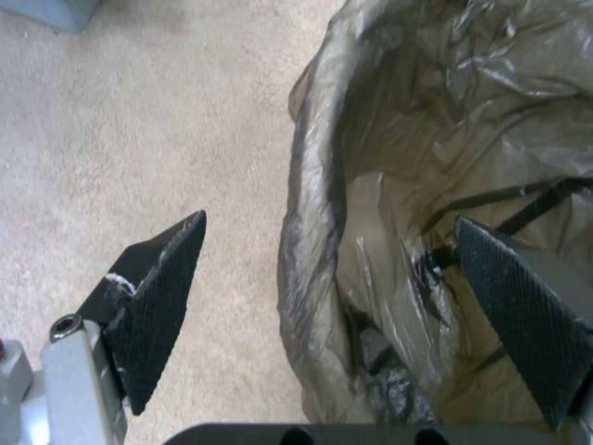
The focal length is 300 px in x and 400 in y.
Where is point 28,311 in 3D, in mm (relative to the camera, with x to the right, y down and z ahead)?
(-278, 64, 313)

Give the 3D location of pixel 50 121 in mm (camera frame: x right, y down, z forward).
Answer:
(-309, -101, 376)

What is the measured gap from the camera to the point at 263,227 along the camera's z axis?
37.4 centimetres

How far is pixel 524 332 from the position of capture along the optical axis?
0.285 ft

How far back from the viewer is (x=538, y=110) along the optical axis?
22.3 centimetres

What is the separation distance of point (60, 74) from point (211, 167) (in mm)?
223

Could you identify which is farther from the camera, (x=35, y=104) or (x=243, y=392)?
(x=35, y=104)

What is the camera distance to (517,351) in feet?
0.296

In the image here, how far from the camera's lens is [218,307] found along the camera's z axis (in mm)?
339

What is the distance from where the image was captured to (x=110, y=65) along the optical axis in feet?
1.348

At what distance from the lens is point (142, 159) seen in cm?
37.8

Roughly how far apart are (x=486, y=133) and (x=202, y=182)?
0.305 meters

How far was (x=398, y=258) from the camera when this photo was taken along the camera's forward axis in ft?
1.213

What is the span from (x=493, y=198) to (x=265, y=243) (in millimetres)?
237

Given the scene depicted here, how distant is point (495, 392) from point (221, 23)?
502mm

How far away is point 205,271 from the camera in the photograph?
349 millimetres

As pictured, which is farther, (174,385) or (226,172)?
(226,172)

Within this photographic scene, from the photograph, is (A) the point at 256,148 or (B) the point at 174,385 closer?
(B) the point at 174,385

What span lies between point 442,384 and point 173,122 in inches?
16.01

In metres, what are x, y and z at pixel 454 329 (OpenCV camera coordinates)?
(0.188, 0.090, 0.364)

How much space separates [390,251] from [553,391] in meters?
0.290
